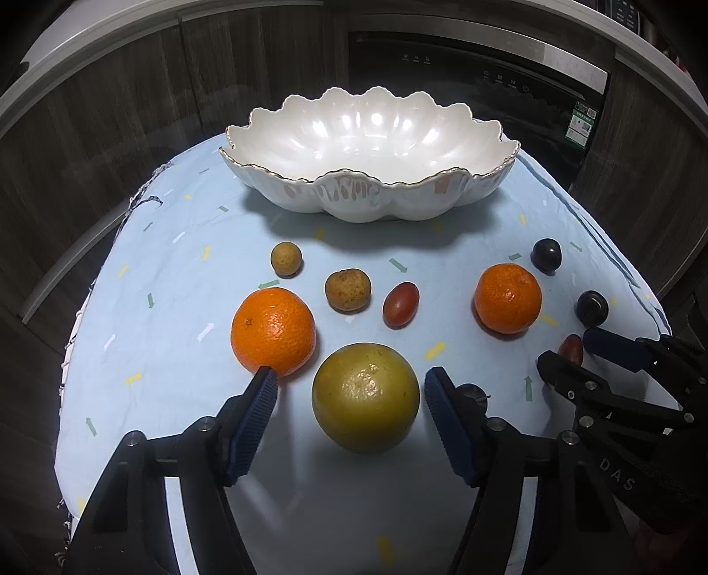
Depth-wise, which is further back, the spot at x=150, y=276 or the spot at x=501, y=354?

spot at x=150, y=276

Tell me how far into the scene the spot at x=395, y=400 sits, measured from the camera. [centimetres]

9.6

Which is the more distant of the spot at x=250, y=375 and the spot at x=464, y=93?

spot at x=464, y=93

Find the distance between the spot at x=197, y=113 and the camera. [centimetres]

39.0

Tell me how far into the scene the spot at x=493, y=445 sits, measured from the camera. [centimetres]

6.4

